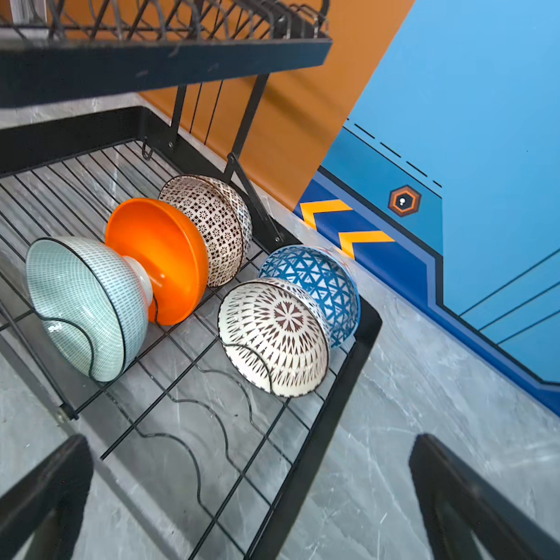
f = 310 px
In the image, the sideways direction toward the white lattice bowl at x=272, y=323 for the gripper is right.
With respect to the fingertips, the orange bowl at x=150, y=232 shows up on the left side of the frame.
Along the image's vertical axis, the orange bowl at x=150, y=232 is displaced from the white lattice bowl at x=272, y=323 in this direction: up.
